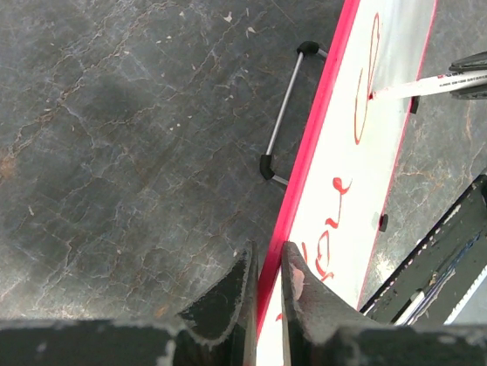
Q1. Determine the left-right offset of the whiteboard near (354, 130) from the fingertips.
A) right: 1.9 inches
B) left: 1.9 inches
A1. A

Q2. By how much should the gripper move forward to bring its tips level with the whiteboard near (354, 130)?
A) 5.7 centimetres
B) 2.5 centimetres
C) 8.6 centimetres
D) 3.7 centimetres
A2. C

